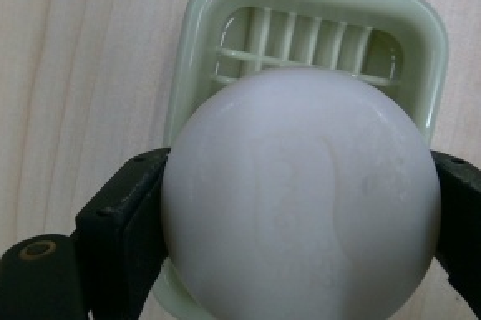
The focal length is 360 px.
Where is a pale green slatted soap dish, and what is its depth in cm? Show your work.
Position in the image: (398, 25)
Edge pixels: (178, 55), (447, 51)
Span in pixels = sqrt((447 - 178)**2 + (55 - 51)**2) = 269 px
Physical span ~ 8.5 cm
Distance from the camera = focal length * physical span / span in pixels = 360 * 8.5 / 269 = 11.4 cm
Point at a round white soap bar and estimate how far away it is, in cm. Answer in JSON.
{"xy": [301, 203], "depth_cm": 7.3}
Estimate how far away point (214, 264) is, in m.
0.076
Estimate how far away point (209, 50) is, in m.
0.122
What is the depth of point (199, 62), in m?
0.119
